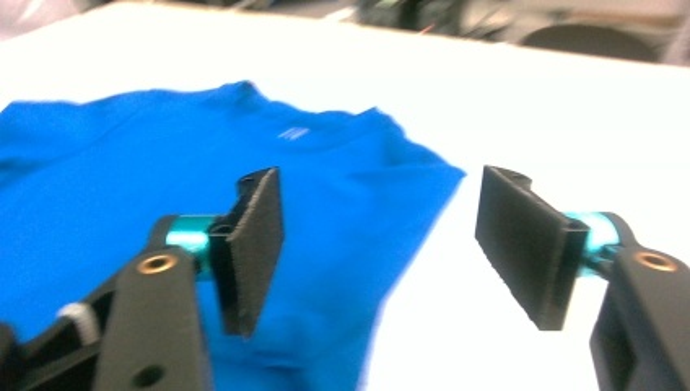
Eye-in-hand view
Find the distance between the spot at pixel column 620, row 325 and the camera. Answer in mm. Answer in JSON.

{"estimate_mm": 65}

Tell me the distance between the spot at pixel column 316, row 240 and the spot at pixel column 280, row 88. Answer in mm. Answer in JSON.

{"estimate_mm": 187}

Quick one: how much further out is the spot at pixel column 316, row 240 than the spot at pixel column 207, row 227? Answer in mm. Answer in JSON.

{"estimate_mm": 111}

